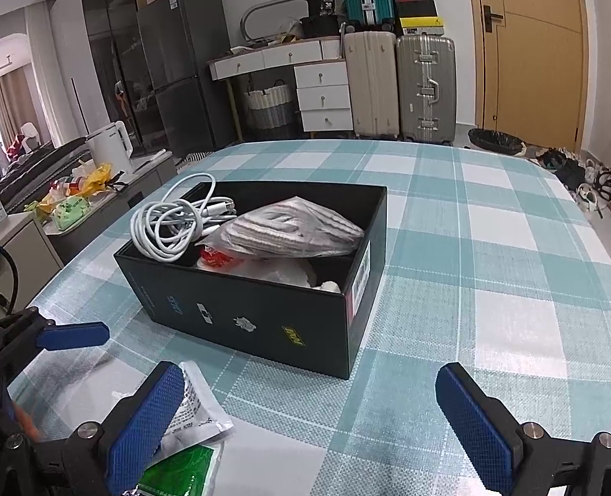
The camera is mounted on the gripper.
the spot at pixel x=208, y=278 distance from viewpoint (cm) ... 16.3
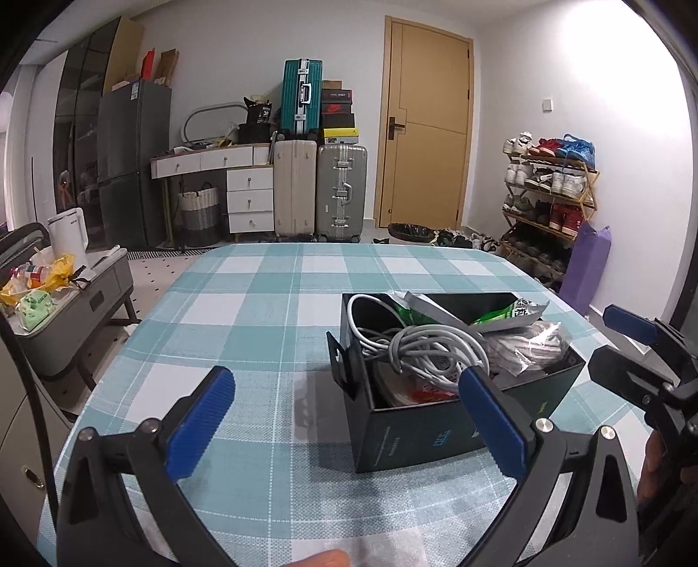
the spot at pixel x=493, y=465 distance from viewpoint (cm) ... 14.4
